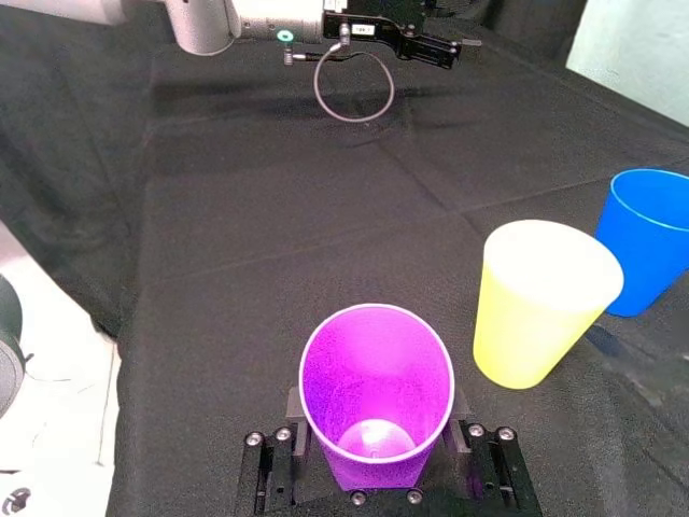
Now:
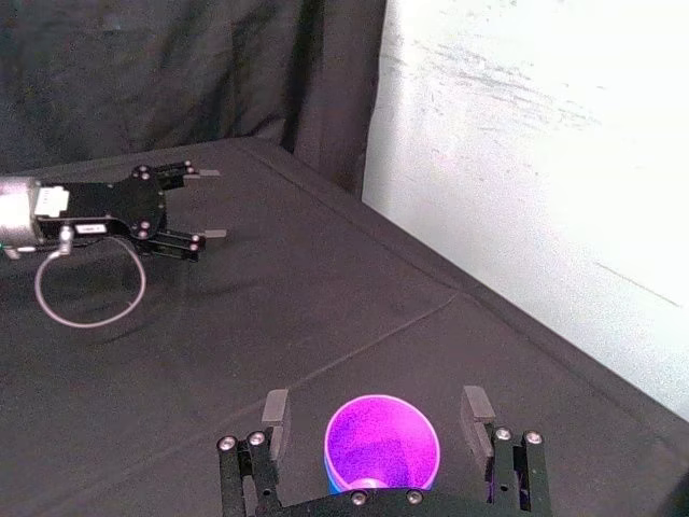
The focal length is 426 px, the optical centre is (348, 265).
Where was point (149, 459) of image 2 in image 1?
[404, 221]
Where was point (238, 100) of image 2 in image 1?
out of view
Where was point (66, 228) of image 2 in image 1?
[344, 25]
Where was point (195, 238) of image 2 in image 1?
[454, 44]
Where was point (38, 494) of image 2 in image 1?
[324, 226]
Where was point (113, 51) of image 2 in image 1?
out of view
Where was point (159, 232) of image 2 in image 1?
[422, 35]
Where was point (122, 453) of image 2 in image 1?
[381, 214]
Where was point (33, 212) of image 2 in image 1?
[323, 7]
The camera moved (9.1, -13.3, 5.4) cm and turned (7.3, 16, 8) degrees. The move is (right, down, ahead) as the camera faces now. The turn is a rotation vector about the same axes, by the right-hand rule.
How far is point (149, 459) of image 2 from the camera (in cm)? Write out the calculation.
In image 1: (404, 221)
Lens distortion: small
Corrected for the turn = (404, 221) rotated by (-7.3, -16, -8) degrees = (282, 277)
Parallax in y = 277 - 459 = -182 px
Pixels from centre = 277 - 265 = 12 px
Depth = (focal length * move down - pixels from centre * move ahead) / parallax = (426 * (-13.3) - 12 * 5.4) / (-182) = (-5665.8 - 64.8) / (-182) = -5730.6 / (-182) = 31.5 cm
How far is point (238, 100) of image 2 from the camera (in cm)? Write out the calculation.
In image 1: out of view, so can't triangulate
Depth by eye ≈ 78.9 cm
